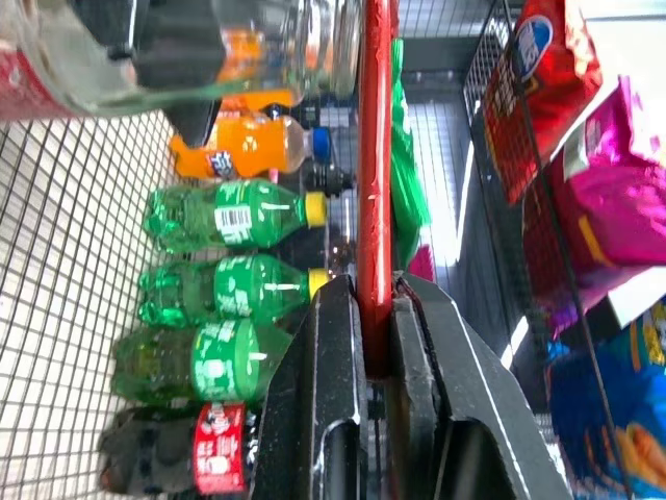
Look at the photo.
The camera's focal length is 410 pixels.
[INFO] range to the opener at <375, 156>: 8.4 cm.
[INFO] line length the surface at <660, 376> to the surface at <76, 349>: 37.3 cm.
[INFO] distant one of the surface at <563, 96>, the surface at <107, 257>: The surface at <563, 96>.
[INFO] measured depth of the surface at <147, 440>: 27.7 cm.
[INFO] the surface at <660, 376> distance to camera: 25.9 cm.
